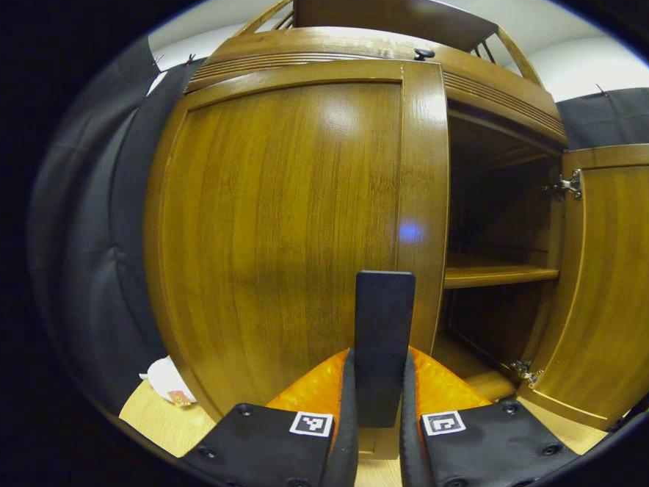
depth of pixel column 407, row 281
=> It's 11.5cm away.
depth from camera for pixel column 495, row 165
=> Maybe 34.9cm.
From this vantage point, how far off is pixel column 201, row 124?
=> Roughly 18.4cm.
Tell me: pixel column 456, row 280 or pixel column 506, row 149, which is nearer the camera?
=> Closer: pixel column 456, row 280
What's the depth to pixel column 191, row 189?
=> It's about 19.1cm away.
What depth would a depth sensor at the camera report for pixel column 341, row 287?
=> I'd say 17.7cm.
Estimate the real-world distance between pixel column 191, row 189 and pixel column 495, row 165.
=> approx 49.7cm
